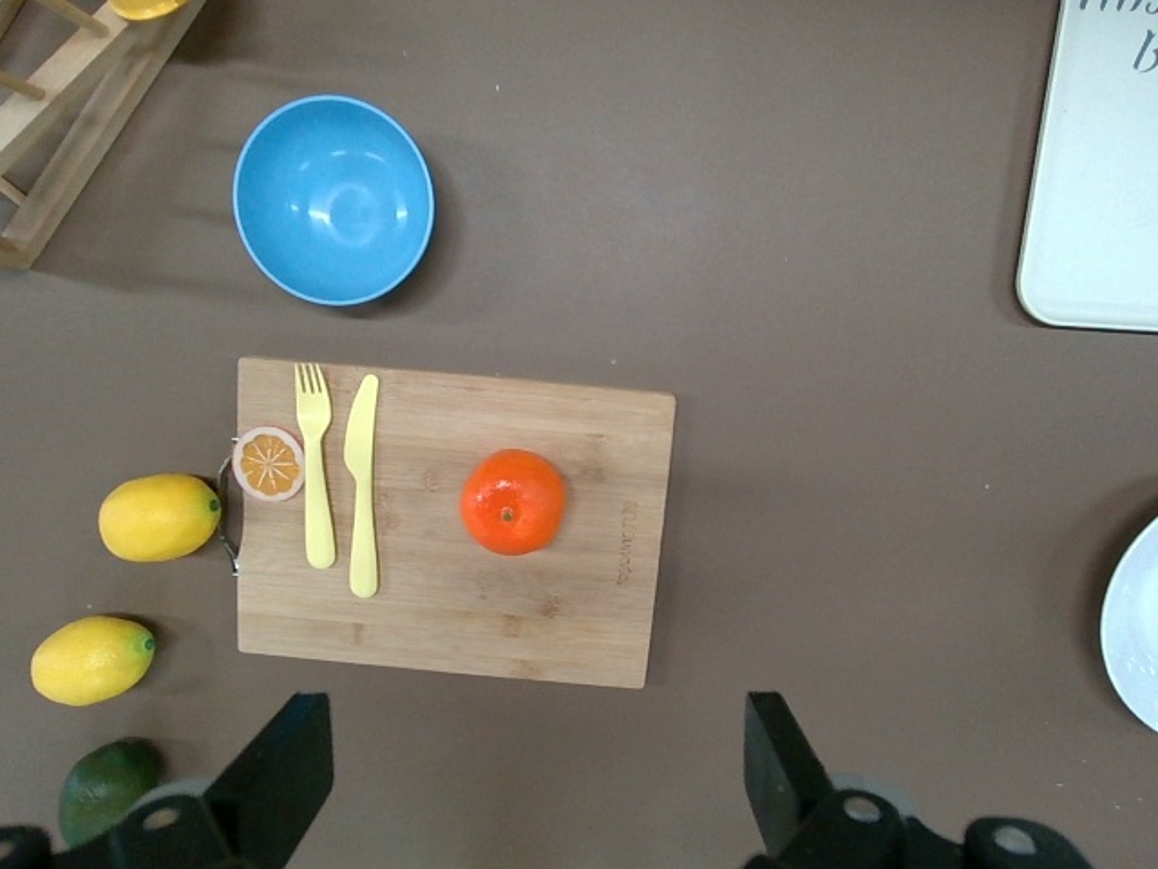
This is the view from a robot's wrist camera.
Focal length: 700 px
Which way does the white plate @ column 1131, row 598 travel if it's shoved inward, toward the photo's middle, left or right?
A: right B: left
B: left
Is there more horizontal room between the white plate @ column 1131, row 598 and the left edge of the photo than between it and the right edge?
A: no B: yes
B: yes
